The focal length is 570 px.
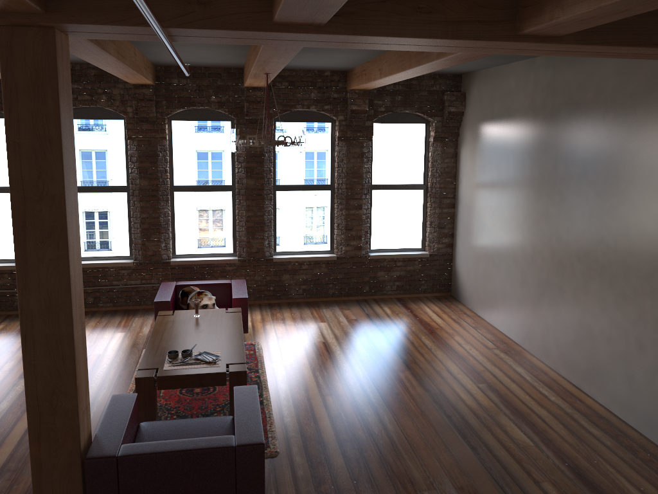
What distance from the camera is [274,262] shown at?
8416mm

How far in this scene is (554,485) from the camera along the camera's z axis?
4.16 meters

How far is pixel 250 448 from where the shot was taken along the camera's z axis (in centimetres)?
356

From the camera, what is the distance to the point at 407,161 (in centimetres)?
875

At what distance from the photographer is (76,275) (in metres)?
3.47

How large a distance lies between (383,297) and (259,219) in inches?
89.4

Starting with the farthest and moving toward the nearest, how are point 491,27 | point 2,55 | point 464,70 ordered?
point 464,70
point 491,27
point 2,55

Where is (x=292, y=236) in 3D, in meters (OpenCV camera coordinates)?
(-0.55, 0.24, 8.58)

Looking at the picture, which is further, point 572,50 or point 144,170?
point 144,170

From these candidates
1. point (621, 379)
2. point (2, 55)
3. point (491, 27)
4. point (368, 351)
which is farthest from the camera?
point (368, 351)

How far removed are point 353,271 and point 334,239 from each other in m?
0.56

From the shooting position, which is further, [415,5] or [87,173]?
[87,173]

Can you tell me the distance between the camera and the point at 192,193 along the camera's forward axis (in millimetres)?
8227

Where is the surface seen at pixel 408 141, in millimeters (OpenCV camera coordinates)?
(1213, -1204, 8701)

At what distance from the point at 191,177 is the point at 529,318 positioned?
493 centimetres

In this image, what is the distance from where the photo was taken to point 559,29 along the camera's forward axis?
10.6ft

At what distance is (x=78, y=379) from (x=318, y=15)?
100 inches

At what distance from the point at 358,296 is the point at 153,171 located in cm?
354

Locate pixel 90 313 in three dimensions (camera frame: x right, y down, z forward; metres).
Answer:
(-3.31, 1.29, 7.92)

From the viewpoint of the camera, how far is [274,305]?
836 cm

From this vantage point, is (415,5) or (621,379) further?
(621,379)

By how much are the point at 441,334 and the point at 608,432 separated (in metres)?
2.57

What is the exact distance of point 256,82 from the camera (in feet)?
22.8
